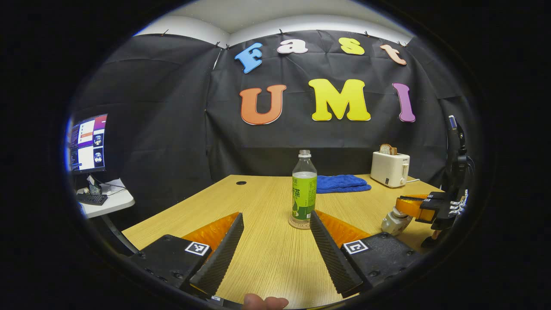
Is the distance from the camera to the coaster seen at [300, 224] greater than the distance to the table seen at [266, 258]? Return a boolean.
True
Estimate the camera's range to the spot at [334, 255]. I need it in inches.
Maybe 2.6 inches.
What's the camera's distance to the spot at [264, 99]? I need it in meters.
I'd estimate 0.733 meters.
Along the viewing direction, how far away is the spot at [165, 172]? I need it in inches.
Close to 23.6 inches.
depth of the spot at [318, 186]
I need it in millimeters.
It's about 523 millimeters away.
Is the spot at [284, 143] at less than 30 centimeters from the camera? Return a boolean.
False
